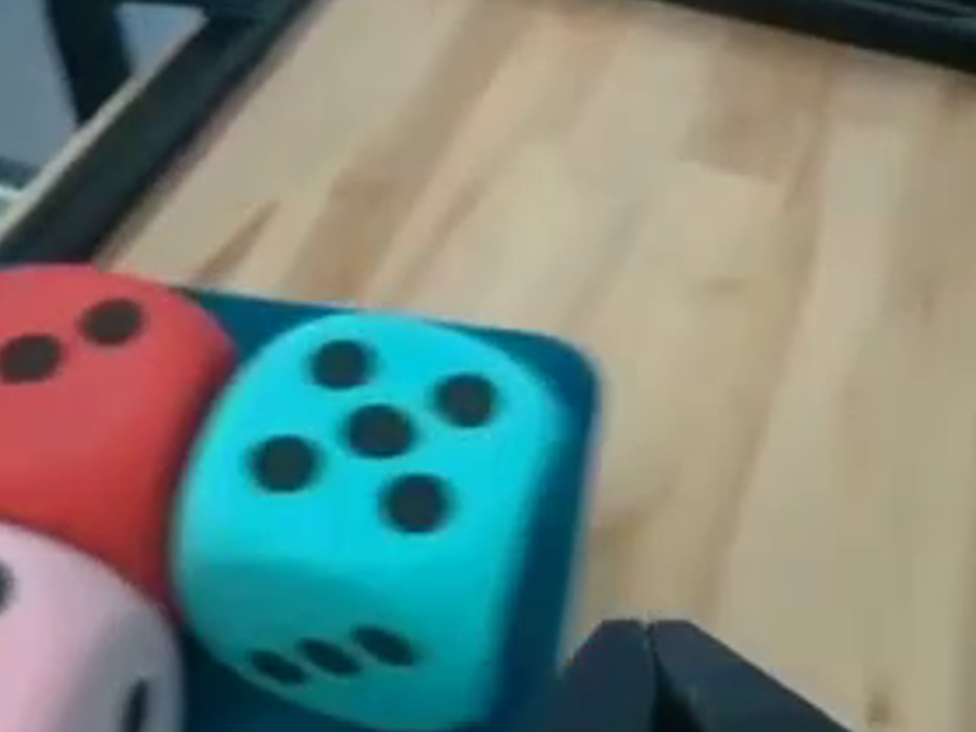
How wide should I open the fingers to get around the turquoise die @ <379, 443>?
Approx. 3.1 in
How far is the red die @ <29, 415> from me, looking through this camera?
Approx. 10.4 in
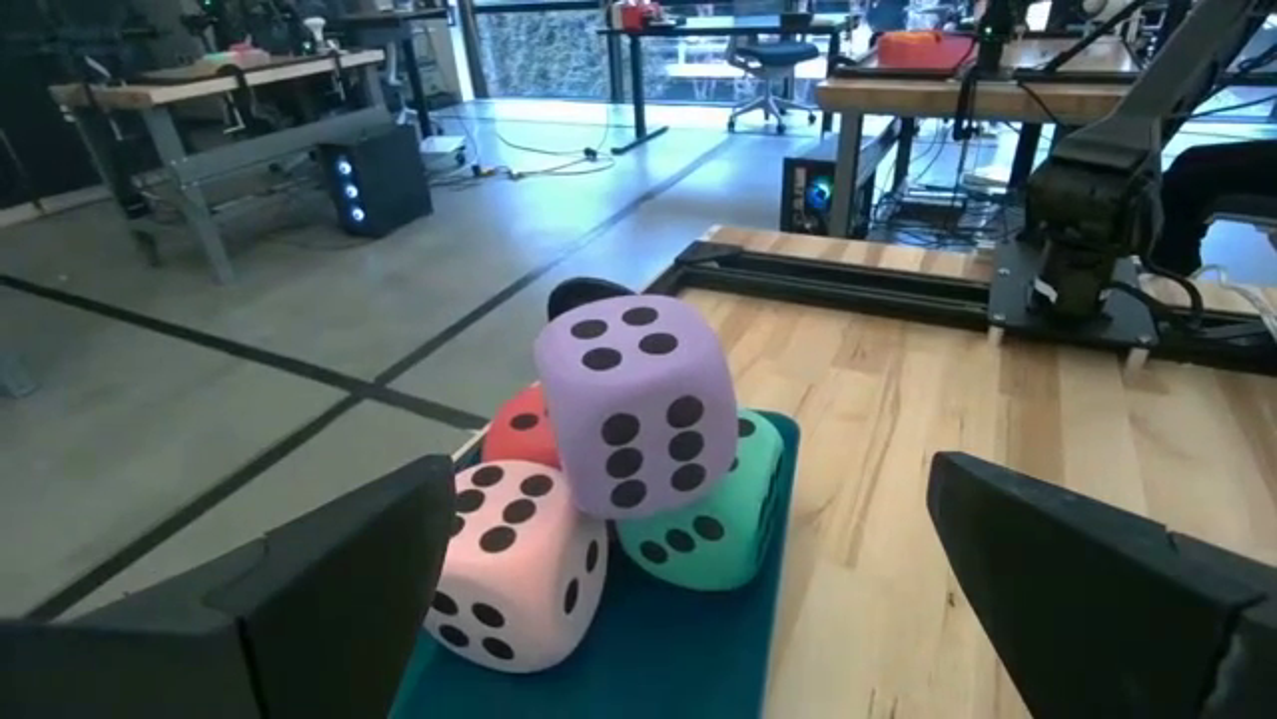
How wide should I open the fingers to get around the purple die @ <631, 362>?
Approx. 3.1 in
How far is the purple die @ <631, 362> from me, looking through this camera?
Approx. 10.9 in
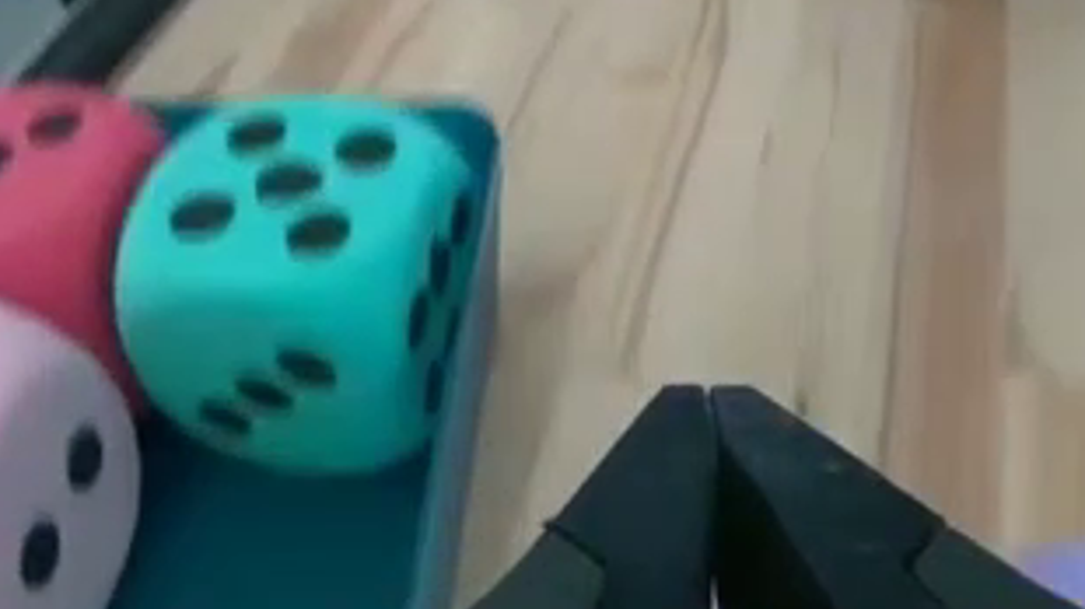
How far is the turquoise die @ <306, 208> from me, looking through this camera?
Approx. 11.4 in
